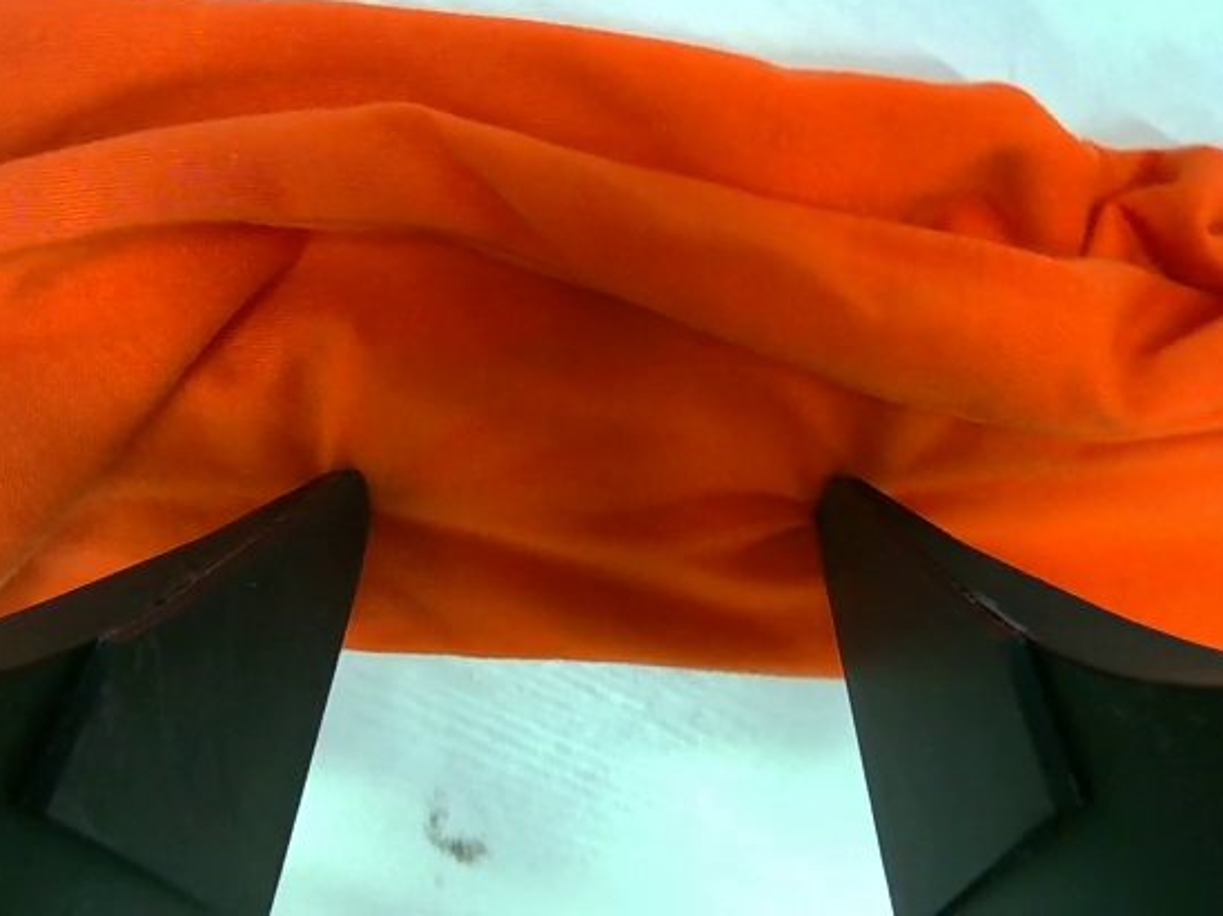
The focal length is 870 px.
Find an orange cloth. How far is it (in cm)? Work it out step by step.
Position in the image: (598, 290)
Endpoints: (615, 658), (642, 41)
Size in pixels = sqrt((642 - 615)^2 + (658 - 41)^2) = 618 px
Actual size ≈ 10.2 cm
Depth = focal length * actual size / size in pixels = 870 * 10.2 / 618 = 14.4 cm
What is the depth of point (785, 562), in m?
0.147
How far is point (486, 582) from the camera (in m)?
0.148
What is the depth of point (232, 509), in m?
0.140
